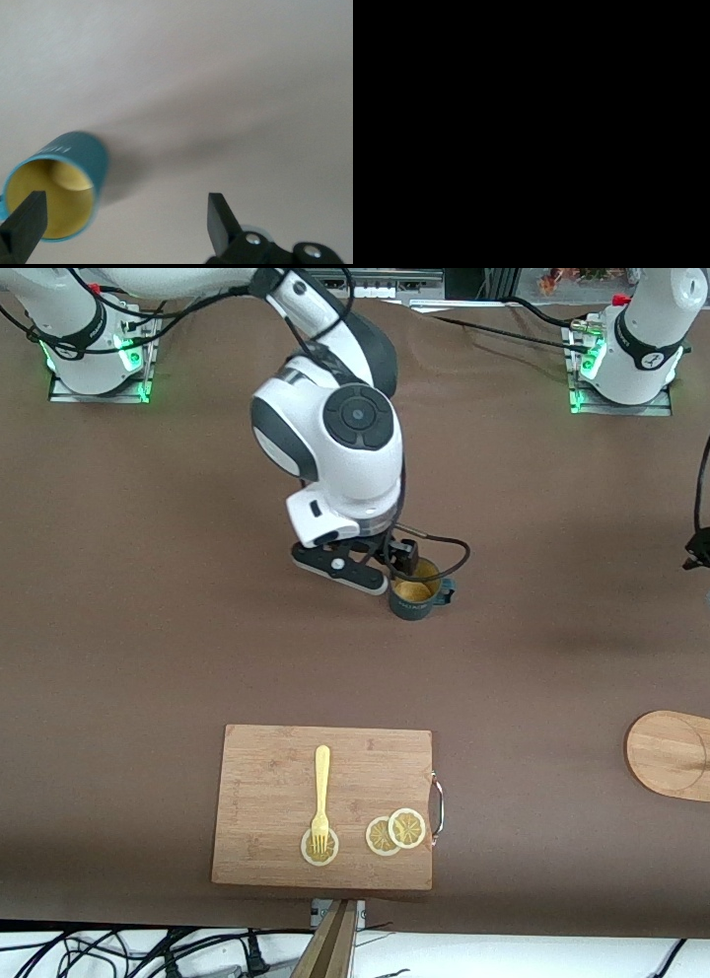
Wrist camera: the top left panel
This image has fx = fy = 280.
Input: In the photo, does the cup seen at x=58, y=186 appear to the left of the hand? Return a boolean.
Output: True
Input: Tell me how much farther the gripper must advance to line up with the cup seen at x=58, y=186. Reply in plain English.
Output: Moving straight along its axis, the tool tip reaches the level of the cup seen at x=58, y=186 after 15.6 cm.
